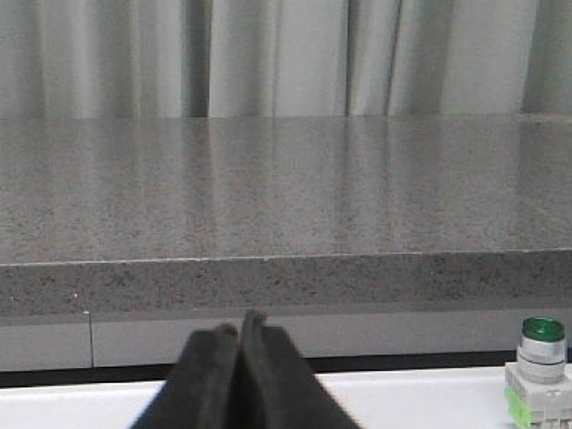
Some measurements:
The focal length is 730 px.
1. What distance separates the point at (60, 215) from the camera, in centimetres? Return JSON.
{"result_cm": 60.7}
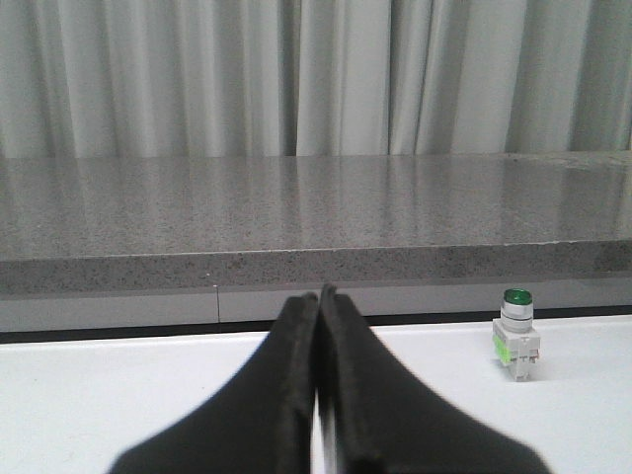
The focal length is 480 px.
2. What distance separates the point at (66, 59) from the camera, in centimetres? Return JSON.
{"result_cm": 103.1}
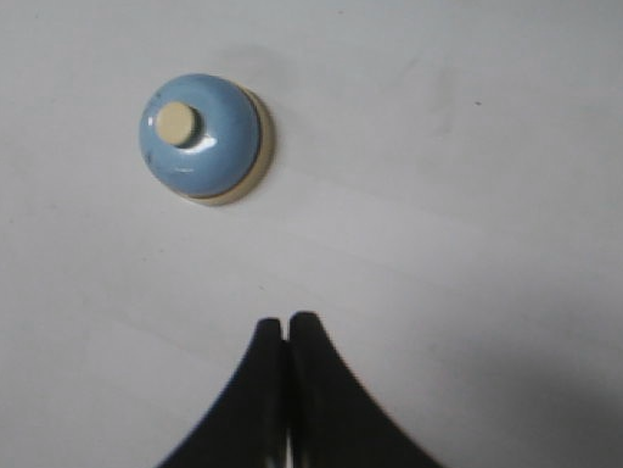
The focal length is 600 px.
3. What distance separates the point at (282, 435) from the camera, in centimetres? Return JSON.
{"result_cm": 8.5}
